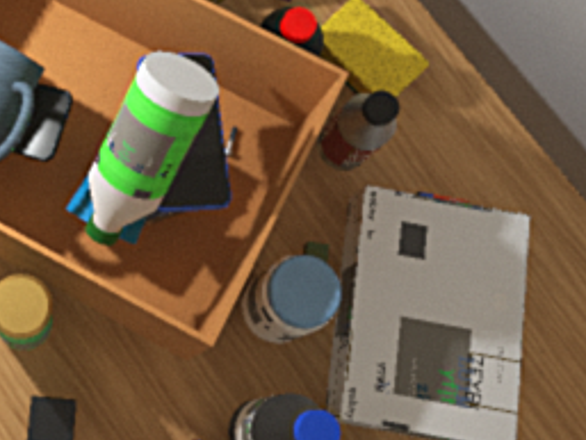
Q1. How far does the camera sit from the box near (429, 320)?
A1. 104.8cm

Q2. The box near (429, 320) to the bottle near (359, 131), how far?
A2. 18.2cm

Q3. How far from the camera would you say the bottle near (359, 131) is?
A3. 101.7cm

